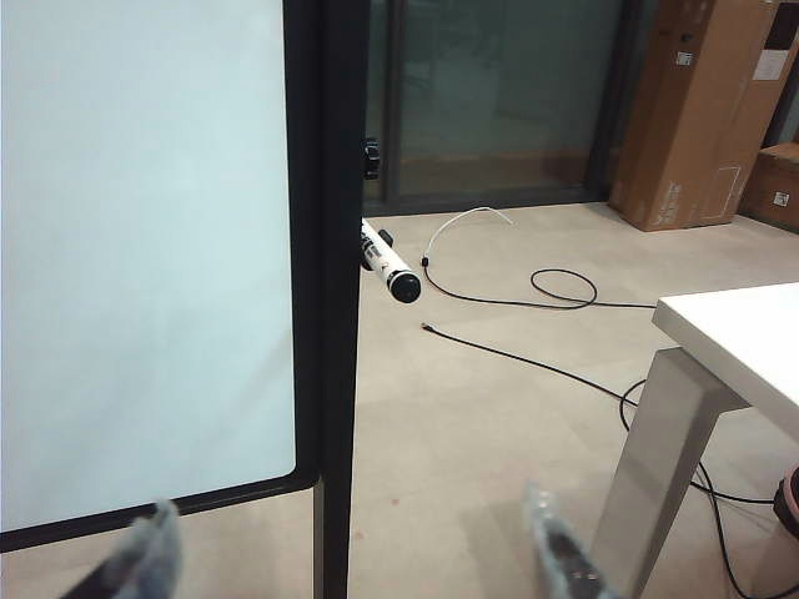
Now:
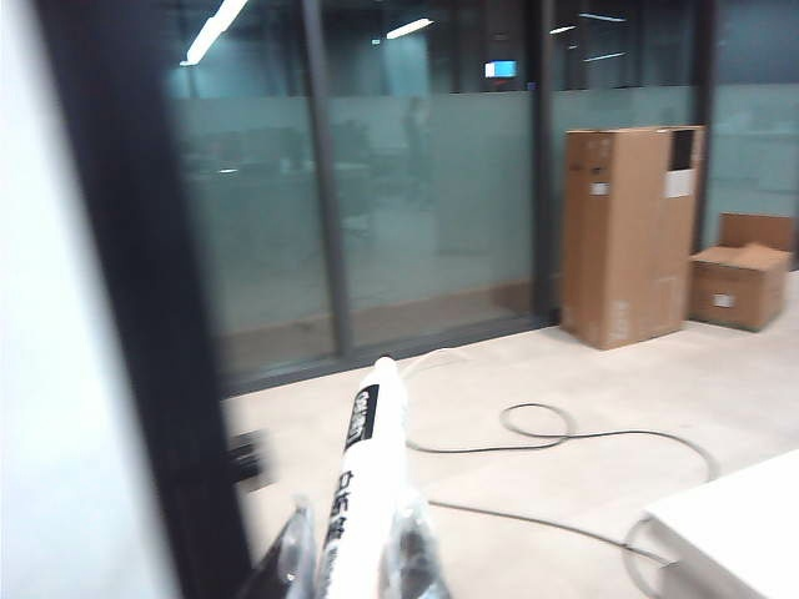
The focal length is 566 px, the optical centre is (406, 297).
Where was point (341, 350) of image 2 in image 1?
[385, 195]
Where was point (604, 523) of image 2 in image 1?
[608, 378]
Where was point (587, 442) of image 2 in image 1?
[608, 310]
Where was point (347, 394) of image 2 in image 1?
hidden
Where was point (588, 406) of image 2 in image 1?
[617, 280]
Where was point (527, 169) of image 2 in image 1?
[608, 26]
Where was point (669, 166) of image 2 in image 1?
[766, 44]
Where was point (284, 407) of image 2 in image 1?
hidden
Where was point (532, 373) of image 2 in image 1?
[569, 243]
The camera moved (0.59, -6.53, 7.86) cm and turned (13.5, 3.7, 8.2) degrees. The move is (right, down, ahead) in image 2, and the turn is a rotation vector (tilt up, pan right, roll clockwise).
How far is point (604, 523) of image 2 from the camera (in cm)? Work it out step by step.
Same point in image 1: (608, 378)
Lens distortion: small
Without the rotation = (608, 378) rotated by (-13.5, -3.7, -8.2) degrees = (597, 489)
Disparity in y = 489 - 523 = -34 px
Pixels from centre = 489 - 297 = 192 px
Depth = (focal length * move down - pixels from centre * move ahead) / disparity = (566 * (-6.53) - 192 * 7.86) / (-34) = (-3695.98 - 1509.12) / (-34) = -5205.1 / (-34) = 153.1 cm
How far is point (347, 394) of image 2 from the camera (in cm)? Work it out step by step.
Same point in image 1: hidden, so can't triangulate
Depth by eye ≈ 233.1 cm
